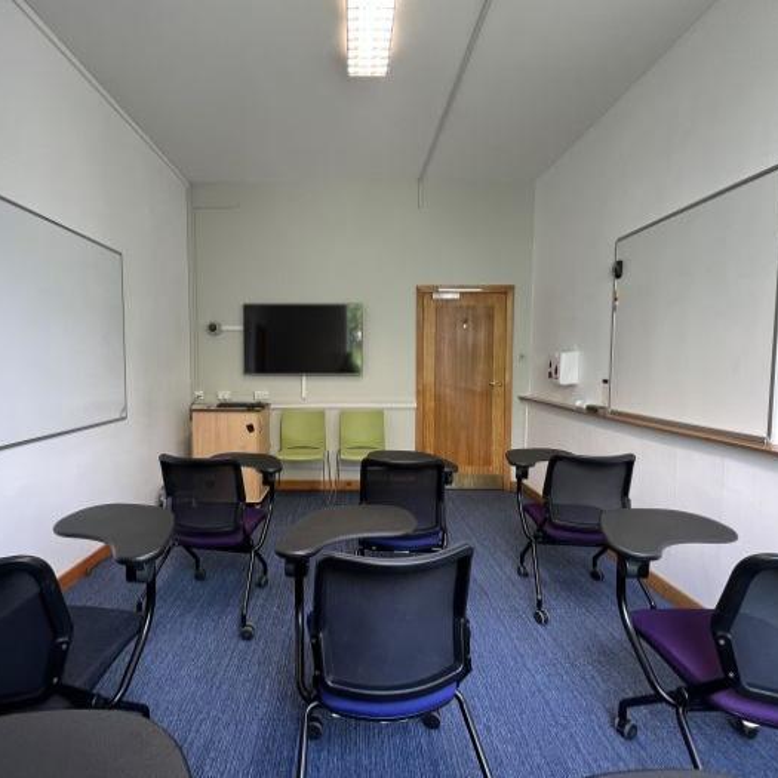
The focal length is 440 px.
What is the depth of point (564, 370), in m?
3.73
